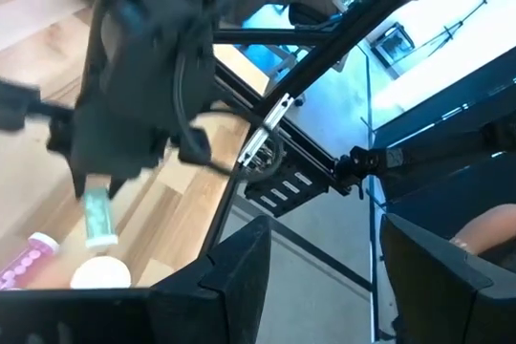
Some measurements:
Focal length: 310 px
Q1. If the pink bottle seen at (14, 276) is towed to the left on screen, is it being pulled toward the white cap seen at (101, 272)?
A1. no

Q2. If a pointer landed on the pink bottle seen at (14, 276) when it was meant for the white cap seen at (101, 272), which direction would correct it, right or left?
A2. right

